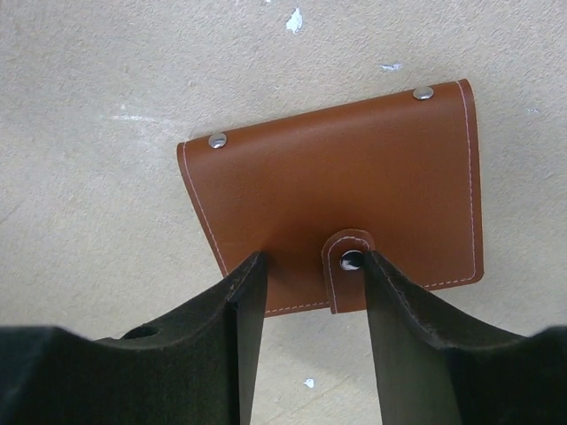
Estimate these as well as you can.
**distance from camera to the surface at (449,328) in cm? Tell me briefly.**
It's 7.2 cm away.

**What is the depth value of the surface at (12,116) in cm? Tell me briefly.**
Looks like 15.8 cm.

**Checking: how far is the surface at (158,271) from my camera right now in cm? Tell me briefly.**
Estimated at 17.8 cm.

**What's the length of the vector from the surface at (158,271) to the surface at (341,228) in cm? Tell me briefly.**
They're about 8.7 cm apart.

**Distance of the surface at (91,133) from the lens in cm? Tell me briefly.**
About 15.7 cm.

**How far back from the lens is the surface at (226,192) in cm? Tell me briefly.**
The camera is 14.4 cm from the surface at (226,192).

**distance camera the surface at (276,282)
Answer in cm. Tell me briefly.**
Depth: 15.8 cm.

